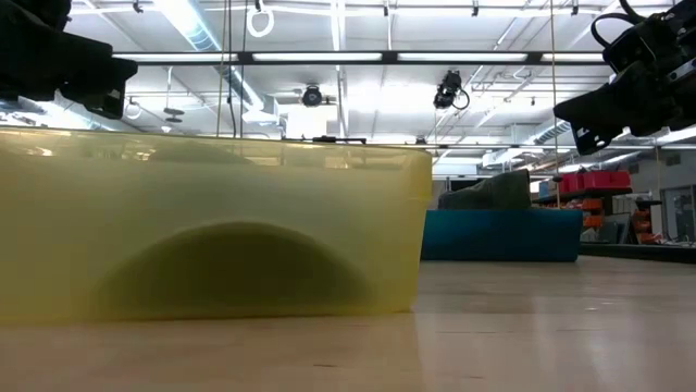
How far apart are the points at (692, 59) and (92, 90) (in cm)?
55.3
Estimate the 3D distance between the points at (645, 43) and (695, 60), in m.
0.072
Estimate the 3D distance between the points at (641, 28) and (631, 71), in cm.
5.5
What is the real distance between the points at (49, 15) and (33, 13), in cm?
1.5
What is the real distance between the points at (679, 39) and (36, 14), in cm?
58.2
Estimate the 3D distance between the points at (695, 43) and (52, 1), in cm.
59.2
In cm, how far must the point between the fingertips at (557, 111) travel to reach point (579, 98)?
2.2
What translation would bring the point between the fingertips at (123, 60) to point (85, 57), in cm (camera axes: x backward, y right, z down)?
2.1, -1.9, 0.5
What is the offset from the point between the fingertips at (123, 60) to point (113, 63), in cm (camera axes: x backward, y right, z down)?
-1.9, -2.2, -0.4
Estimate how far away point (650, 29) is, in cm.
35.5
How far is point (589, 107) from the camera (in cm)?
35.5
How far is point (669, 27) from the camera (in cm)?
34.0
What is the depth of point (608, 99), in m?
0.355
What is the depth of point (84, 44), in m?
0.299
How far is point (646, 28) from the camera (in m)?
0.360
